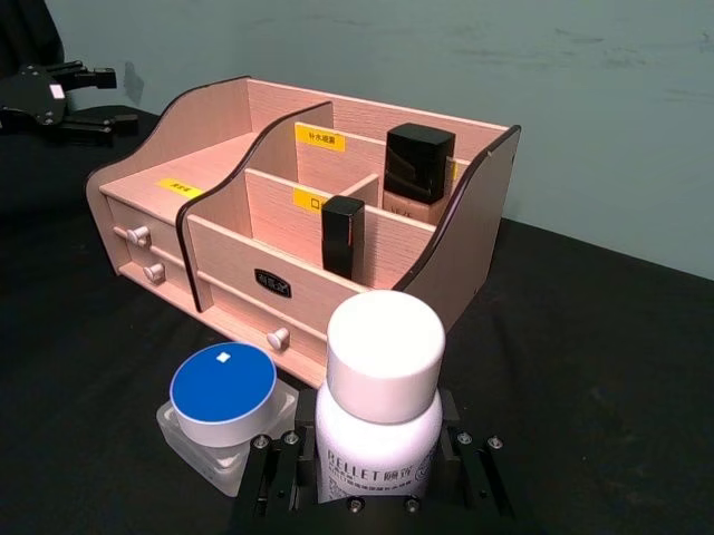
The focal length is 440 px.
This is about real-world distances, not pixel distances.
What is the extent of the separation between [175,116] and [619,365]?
16.04 inches

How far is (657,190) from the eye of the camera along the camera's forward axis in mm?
399

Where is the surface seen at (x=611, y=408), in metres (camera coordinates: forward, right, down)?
(0.277, 0.164, 0.090)

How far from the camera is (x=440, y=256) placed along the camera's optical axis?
9.95 inches

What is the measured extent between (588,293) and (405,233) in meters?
0.20

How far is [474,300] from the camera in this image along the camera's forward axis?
36.3cm

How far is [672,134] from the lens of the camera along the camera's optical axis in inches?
14.68

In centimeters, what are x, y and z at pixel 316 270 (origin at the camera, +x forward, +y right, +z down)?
(24.6, -2.1, 0.1)

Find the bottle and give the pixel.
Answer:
[379,379]

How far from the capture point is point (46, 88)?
381mm

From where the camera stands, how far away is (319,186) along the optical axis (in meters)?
0.37

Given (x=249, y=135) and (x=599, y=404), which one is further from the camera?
(x=249, y=135)

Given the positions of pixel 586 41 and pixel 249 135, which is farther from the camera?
pixel 249 135

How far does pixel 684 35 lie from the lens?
0.34 meters

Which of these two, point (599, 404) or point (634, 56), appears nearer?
point (599, 404)

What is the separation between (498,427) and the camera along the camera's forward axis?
26.6 cm

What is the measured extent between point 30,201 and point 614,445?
615mm

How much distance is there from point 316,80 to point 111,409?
44.9 centimetres
